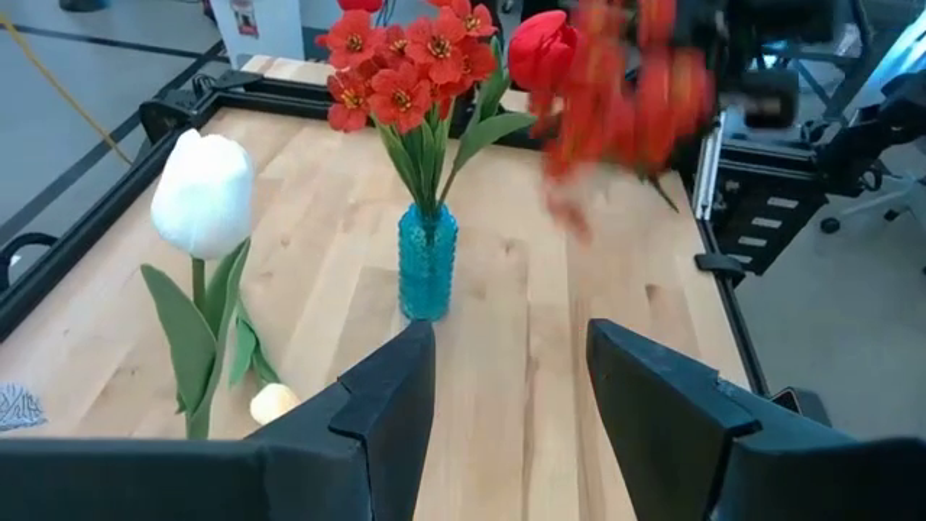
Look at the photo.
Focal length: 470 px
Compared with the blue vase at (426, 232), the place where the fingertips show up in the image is lower.
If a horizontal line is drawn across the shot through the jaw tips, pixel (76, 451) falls below it.
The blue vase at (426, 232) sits 31.6 cm from the gripper's fingertips.
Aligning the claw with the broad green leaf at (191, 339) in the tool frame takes 12.1 cm left and 3.7 cm down.
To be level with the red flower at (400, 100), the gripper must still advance 16.9 cm.
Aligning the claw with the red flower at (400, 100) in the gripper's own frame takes 4.6 cm left and 5.2 cm up.
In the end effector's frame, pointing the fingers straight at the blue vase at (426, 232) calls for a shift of 4.8 cm left and 6.0 cm down.
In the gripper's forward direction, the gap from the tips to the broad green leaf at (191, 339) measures 6.9 cm.
